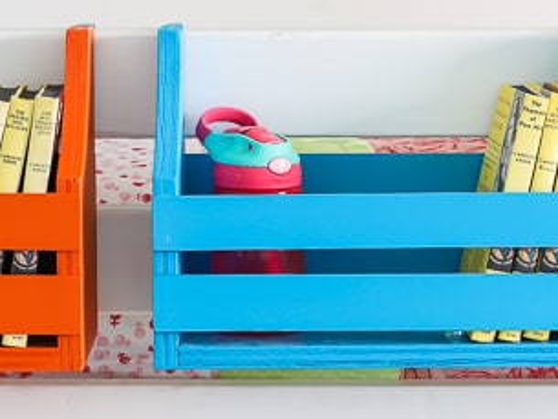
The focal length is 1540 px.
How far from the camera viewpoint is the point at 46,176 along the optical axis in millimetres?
1193

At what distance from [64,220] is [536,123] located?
0.37 meters

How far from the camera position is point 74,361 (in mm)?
1203

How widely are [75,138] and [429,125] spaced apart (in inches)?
11.2

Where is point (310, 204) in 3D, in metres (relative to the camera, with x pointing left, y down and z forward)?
(-0.02, 0.00, 1.17)

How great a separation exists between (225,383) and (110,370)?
0.11 meters

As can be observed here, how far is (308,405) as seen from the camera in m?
1.30

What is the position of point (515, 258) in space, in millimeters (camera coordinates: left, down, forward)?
(-185, 39, 1195)

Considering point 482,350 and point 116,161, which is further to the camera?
point 116,161

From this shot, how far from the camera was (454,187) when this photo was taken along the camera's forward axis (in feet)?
4.38

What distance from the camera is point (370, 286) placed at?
1179 mm

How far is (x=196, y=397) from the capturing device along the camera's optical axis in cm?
131

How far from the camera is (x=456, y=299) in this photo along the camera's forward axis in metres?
1.18

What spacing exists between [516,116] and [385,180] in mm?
186

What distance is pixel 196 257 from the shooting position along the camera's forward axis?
132cm

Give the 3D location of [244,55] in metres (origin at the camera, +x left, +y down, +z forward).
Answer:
(0.03, -0.12, 1.25)

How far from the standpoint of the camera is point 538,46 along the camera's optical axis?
1240mm

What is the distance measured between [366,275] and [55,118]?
0.27 m

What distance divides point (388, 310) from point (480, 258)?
11 centimetres
